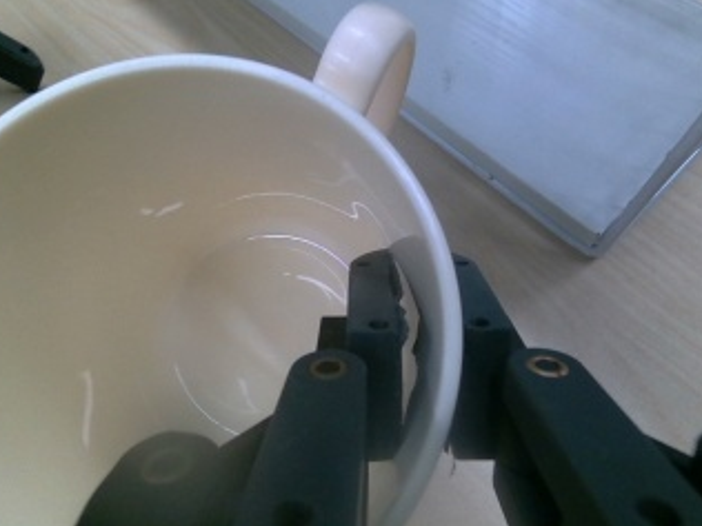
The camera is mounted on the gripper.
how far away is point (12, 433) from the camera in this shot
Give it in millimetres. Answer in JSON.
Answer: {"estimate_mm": 105}
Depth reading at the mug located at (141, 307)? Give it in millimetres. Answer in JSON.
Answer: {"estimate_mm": 163}
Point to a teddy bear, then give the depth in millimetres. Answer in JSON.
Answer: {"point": null, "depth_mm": null}
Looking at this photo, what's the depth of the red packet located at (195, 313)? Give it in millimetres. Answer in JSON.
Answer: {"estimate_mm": null}
